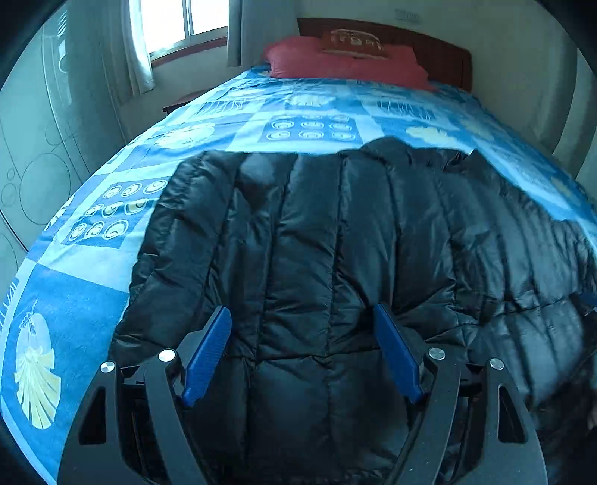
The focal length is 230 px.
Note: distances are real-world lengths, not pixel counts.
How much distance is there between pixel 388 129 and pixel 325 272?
1.159ft

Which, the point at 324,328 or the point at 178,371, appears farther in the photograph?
the point at 324,328

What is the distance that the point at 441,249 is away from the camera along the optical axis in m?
0.141

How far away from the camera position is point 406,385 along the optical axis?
0.215ft

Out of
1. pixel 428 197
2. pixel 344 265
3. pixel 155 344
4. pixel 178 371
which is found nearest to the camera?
pixel 178 371

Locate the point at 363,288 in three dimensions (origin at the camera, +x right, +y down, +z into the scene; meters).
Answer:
(0.037, 0.023, 0.130)

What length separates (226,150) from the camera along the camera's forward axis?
30.8 centimetres

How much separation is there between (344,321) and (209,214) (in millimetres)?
116

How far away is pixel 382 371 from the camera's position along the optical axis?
0.103 metres

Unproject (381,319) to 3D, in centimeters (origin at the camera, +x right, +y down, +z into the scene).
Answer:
(3.9, 3.5, 10.4)

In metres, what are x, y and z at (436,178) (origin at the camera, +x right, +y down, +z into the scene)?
(0.136, -0.072, 0.193)

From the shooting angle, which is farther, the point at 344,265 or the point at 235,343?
the point at 344,265

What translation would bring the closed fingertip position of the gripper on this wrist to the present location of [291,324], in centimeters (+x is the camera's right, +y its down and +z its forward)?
(-0.5, 0.6, -1.0)

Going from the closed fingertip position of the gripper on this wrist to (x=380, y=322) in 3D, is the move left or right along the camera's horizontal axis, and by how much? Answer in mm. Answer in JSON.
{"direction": "right", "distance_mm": 39}

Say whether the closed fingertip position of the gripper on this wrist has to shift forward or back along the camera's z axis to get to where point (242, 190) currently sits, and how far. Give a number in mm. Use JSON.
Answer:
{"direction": "forward", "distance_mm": 45}

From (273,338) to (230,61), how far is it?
1.629 metres

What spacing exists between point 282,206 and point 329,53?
3.607 ft

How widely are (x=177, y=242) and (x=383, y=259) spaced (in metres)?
0.136

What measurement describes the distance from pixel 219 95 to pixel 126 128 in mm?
1696

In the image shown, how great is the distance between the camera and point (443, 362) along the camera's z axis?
6.2 cm

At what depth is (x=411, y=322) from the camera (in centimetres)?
11.9

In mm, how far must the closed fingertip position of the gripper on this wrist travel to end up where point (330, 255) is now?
38

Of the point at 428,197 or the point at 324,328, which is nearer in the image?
the point at 324,328

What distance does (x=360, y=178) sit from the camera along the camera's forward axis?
0.189m

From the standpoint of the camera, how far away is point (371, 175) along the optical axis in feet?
0.631

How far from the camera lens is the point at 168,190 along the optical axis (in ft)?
0.543

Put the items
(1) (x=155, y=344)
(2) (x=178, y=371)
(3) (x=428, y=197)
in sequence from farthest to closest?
(3) (x=428, y=197) > (1) (x=155, y=344) > (2) (x=178, y=371)
